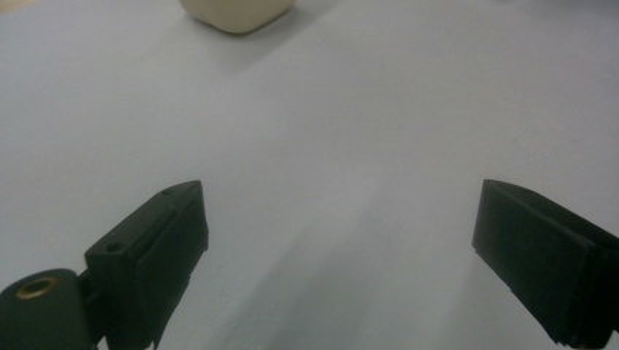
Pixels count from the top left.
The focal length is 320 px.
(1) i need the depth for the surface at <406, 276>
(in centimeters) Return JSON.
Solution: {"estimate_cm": 13.6}
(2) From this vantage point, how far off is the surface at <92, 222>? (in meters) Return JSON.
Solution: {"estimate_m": 0.155}
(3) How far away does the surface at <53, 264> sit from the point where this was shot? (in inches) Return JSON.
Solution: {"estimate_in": 5.6}
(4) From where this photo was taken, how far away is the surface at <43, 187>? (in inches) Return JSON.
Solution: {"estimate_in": 6.6}
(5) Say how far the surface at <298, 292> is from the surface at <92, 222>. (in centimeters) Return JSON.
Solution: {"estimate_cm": 10.8}
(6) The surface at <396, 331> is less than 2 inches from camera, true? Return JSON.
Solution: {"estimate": false}
